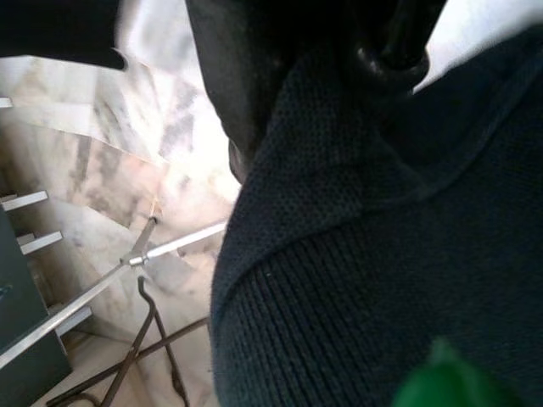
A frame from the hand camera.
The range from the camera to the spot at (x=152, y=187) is 110.9 centimetres.
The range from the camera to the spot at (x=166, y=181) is 107.3 centimetres.
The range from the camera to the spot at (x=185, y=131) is 98.4 centimetres.
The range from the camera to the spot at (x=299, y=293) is 6.4 centimetres.
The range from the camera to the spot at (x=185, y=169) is 102.6 centimetres.
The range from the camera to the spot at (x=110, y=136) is 111.8 centimetres.
